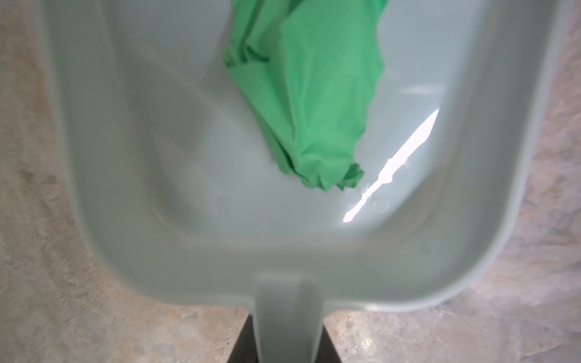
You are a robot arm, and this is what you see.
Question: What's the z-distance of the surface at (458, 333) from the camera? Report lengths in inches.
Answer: 4.6 in

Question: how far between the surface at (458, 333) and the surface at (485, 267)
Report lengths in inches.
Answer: 1.7 in

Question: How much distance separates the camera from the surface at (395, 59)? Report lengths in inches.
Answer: 3.0 in

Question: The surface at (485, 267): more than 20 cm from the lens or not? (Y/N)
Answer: N

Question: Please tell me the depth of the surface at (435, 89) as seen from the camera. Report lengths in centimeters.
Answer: 8.0 cm

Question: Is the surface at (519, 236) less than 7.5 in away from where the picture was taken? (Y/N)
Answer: Y

